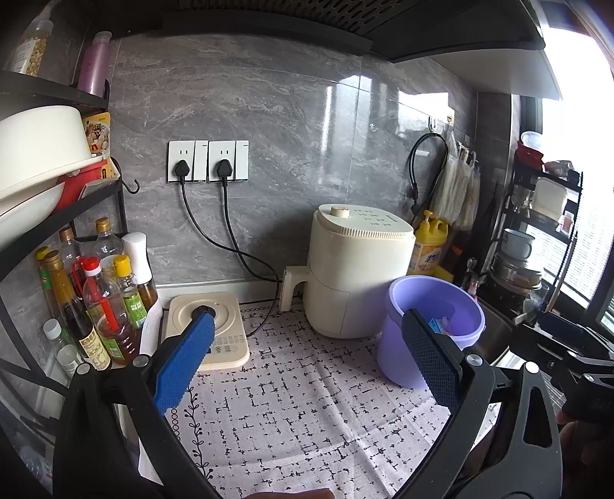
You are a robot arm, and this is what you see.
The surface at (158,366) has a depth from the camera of 6.6 centimeters.
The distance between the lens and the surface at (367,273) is 42.0 centimeters.
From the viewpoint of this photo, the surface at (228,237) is 53.4 centimeters away.
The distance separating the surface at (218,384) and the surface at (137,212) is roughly 39.5 centimeters.
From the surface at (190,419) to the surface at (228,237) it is 39.9 centimeters.
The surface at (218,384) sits 35.1 centimeters from the camera.
